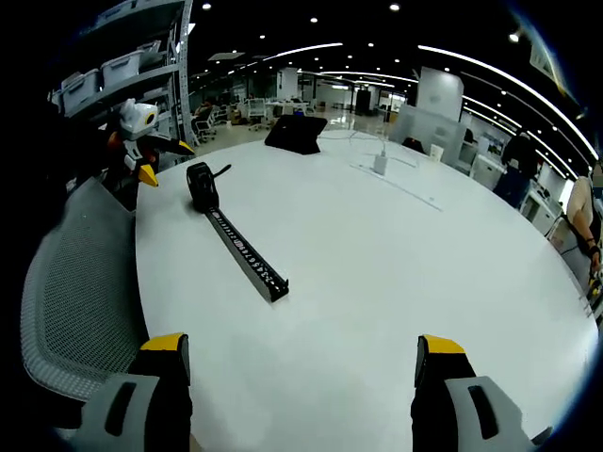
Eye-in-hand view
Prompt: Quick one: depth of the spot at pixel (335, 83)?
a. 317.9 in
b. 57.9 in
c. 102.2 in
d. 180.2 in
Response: d

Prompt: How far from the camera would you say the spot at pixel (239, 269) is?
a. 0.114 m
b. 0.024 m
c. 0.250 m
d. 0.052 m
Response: c

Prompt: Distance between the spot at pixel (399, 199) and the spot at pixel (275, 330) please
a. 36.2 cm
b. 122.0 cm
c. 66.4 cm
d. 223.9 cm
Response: a

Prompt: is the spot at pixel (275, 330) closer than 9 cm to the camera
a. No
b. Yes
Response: a

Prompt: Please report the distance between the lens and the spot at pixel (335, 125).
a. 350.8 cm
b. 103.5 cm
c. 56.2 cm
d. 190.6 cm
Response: a

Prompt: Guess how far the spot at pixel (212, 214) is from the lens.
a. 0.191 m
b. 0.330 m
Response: b

